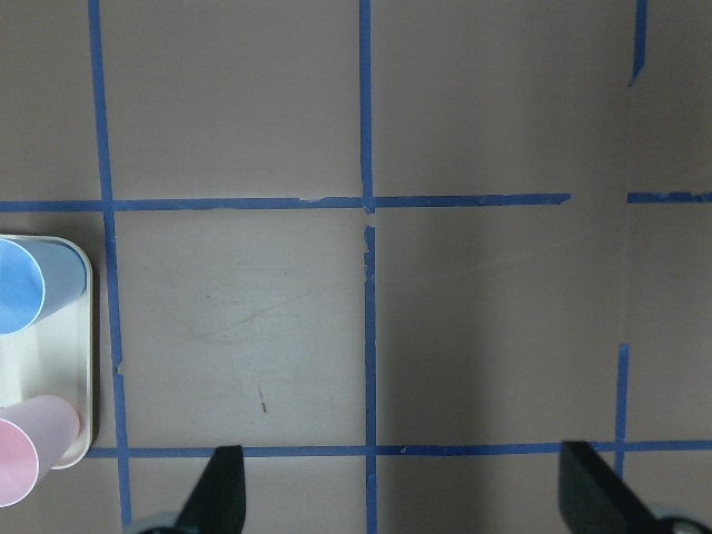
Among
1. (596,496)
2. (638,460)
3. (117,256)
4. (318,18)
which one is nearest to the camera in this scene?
(596,496)

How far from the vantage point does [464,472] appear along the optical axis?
1.671 feet

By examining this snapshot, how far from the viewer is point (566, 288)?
0.48m

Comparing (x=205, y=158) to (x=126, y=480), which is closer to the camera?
(x=205, y=158)

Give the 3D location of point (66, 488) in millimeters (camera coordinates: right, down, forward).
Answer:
(-294, 219, 508)

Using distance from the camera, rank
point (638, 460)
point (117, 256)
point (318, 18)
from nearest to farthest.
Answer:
point (318, 18) → point (117, 256) → point (638, 460)

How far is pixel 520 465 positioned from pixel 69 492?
17.46 inches

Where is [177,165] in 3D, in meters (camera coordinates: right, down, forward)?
(-0.169, -0.091, 0.467)

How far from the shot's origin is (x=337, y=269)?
48.1cm

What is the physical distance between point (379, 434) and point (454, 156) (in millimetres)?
272

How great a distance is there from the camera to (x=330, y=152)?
466 millimetres

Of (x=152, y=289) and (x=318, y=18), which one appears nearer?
(x=318, y=18)

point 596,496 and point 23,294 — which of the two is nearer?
point 596,496

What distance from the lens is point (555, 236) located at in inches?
18.80

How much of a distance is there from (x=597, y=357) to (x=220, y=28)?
17.97 inches

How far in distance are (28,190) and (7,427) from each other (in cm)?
21.3

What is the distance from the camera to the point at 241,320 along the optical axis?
48.8 centimetres

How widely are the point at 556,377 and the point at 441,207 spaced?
7.81 inches

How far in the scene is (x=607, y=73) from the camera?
456 millimetres

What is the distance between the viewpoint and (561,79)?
45.7cm

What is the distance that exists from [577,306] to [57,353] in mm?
491

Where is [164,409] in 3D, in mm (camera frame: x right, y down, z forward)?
(-193, 138, 499)

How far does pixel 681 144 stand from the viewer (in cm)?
46.6
